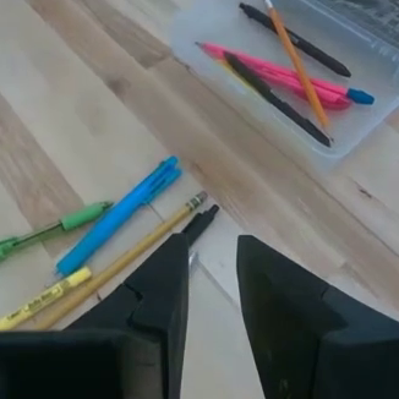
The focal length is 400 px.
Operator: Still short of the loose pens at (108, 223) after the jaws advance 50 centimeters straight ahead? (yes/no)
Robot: No
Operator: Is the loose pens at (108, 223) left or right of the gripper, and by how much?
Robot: 6.3 centimeters left
